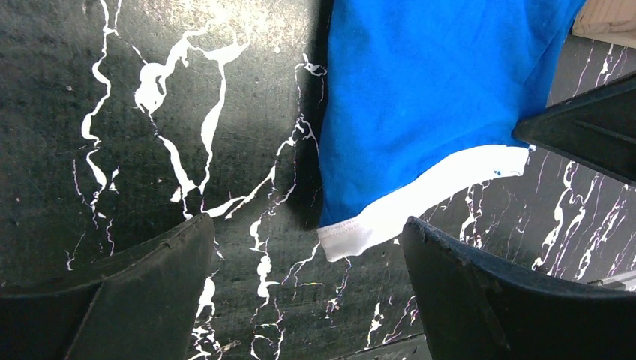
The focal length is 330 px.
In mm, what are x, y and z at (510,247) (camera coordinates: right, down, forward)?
(188, 61, 304)

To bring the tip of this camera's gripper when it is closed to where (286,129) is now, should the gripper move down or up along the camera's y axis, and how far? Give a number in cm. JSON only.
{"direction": "up", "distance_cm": 4.5}

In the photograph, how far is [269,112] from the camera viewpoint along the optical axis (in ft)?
0.523

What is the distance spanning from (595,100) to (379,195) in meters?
0.149

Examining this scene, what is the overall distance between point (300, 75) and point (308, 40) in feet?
0.055

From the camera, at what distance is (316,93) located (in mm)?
167

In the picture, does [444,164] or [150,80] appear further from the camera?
[444,164]

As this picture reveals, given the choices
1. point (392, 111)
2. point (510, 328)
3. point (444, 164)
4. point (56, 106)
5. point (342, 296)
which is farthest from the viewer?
point (342, 296)

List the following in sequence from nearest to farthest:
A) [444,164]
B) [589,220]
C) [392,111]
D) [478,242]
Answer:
[392,111] < [444,164] < [478,242] < [589,220]

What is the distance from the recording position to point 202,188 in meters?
0.157

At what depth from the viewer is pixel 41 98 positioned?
11.9 centimetres

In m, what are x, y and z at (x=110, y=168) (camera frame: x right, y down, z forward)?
(-0.086, -0.006, 0.137)

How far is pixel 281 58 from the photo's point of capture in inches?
6.01

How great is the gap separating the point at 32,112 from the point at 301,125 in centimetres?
11.1

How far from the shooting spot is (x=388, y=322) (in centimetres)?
25.9

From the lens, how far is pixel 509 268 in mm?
86

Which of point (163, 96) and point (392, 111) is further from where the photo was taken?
point (392, 111)

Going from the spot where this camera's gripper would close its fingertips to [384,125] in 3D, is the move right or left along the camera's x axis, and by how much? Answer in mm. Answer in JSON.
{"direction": "right", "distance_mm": 40}

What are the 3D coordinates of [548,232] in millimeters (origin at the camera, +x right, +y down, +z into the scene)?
(242, 50, 327)

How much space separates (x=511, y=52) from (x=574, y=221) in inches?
9.70

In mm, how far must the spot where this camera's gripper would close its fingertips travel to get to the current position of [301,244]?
50

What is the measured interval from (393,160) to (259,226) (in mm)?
81

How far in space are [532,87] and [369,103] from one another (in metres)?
0.135

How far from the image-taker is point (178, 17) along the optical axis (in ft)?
0.426

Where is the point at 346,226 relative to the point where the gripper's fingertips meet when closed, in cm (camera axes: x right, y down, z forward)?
(2.0, 0.4, 1.5)

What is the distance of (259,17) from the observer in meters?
0.143

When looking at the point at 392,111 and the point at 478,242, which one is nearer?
the point at 392,111
